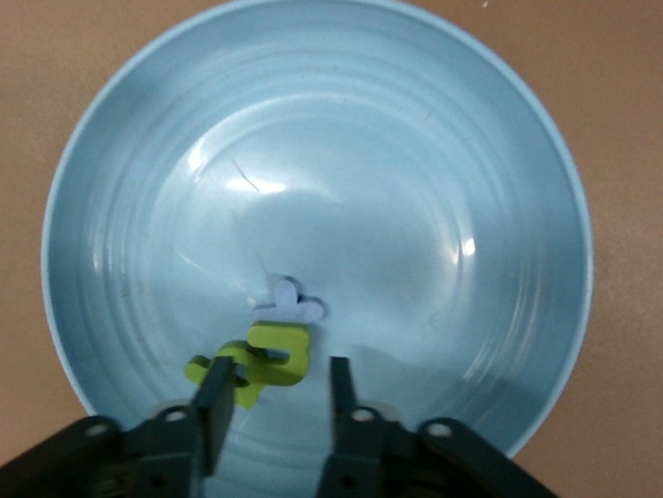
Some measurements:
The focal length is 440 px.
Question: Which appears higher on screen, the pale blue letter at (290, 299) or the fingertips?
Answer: the pale blue letter at (290, 299)

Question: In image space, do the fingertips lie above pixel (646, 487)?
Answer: yes

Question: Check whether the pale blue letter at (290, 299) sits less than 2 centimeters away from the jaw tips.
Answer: no

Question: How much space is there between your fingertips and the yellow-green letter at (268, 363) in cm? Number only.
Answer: 1.5

